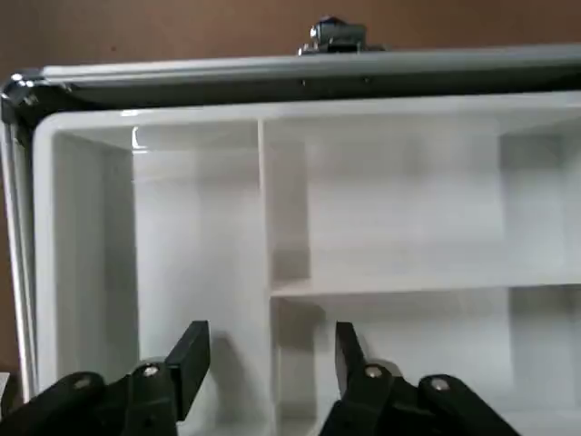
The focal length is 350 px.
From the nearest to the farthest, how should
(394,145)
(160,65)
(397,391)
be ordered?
(397,391) → (160,65) → (394,145)

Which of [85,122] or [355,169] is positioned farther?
[355,169]

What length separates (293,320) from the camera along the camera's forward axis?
0.160 m

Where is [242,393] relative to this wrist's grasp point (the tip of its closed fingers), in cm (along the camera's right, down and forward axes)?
(-1.4, 2.7, 0.4)

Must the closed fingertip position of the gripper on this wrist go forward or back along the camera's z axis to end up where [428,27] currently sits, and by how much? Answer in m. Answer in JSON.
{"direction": "forward", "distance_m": 0.082}

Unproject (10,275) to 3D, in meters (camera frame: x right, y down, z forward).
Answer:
(-0.201, 0.037, 0.249)

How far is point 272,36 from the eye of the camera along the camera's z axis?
238 mm

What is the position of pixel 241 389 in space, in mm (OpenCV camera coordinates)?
(-23, 76, 160)

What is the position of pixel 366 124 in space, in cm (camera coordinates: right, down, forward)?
(3.0, -4.0, 14.2)

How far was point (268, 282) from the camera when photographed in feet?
0.513

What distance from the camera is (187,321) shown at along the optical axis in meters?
0.160

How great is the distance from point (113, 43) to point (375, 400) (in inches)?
10.50

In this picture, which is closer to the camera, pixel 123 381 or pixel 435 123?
pixel 123 381

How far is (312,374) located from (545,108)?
146mm

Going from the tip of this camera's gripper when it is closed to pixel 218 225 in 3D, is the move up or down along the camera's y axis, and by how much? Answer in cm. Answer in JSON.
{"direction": "up", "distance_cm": 4.9}

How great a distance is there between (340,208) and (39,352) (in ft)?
0.433

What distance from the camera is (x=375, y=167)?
6.24 inches

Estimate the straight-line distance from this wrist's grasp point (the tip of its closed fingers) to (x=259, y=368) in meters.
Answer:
0.017

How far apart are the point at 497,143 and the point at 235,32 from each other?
0.591 feet

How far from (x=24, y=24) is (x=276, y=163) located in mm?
220

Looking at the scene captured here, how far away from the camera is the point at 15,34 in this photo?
9.38 inches

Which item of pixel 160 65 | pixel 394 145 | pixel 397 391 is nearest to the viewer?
pixel 397 391

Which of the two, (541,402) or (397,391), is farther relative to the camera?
(541,402)

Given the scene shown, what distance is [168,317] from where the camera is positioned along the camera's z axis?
16.0 centimetres

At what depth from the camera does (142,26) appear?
0.238m

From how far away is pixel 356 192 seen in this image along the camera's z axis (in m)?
0.159

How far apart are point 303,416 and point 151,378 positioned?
0.284 feet
